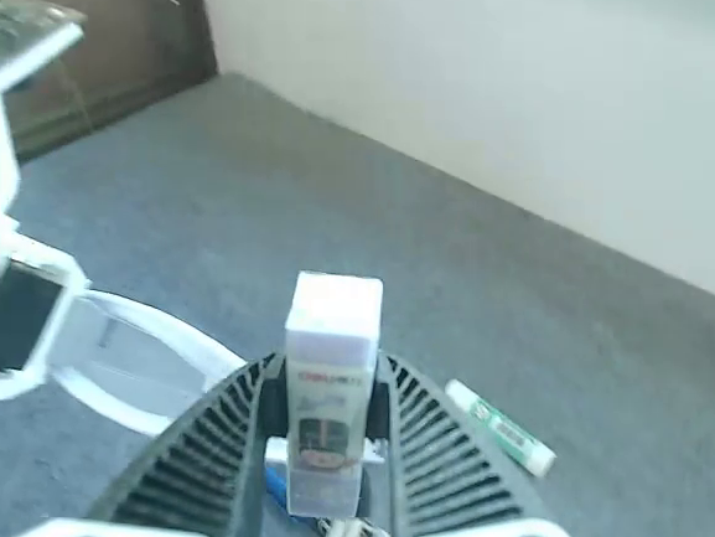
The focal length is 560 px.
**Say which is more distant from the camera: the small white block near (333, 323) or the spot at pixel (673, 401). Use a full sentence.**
Depth comparison of the small white block near (333, 323) and the spot at pixel (673, 401): the farther is the spot at pixel (673, 401).

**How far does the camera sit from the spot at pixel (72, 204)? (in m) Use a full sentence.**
Along the camera's viewing axis, the spot at pixel (72, 204) is 0.592 m out.

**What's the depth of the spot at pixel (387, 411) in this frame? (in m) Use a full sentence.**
Relative to the camera, the spot at pixel (387, 411) sits at a depth of 0.116 m.

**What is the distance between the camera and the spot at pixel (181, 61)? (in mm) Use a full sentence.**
In this image, the depth of the spot at pixel (181, 61) is roughly 787 mm.

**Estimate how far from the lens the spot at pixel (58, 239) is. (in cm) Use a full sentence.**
From where the picture was taken, the spot at pixel (58, 239) is about 55.1 cm away.

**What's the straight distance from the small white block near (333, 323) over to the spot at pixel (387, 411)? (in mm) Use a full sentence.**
In the real scene, the small white block near (333, 323) and the spot at pixel (387, 411) are separated by 23 mm, point to point.

